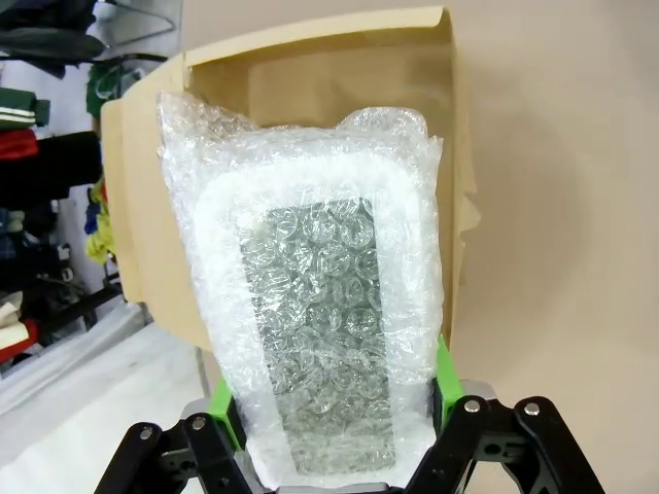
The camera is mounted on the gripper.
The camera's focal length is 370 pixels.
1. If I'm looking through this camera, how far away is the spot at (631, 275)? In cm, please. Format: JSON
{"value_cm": 24}
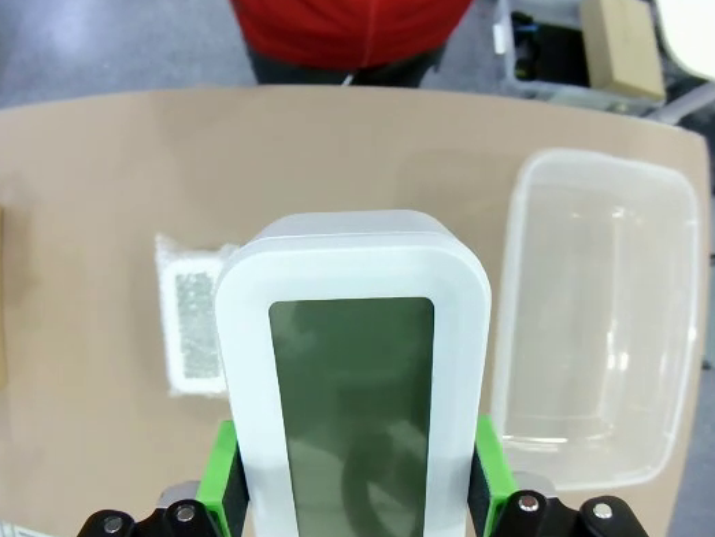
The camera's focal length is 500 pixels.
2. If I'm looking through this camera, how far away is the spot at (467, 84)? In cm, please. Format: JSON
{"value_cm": 147}
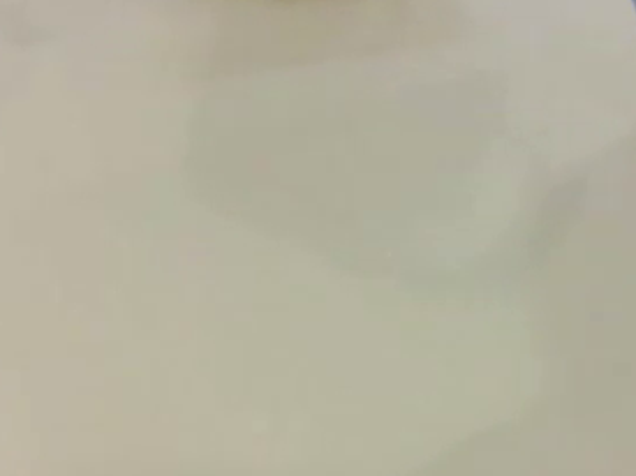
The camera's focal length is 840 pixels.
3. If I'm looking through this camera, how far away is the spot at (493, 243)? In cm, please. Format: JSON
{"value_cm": 56}
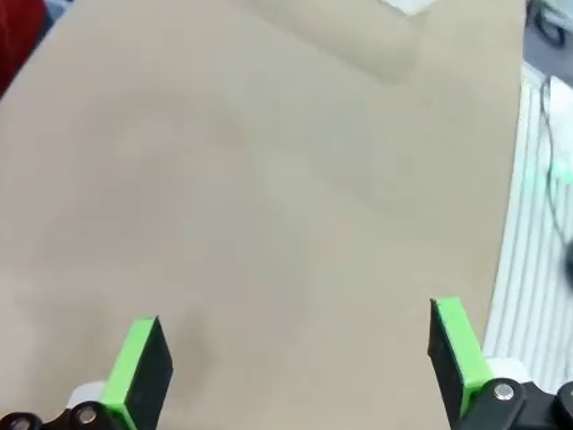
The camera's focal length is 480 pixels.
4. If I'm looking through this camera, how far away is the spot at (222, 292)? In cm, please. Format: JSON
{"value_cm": 46}
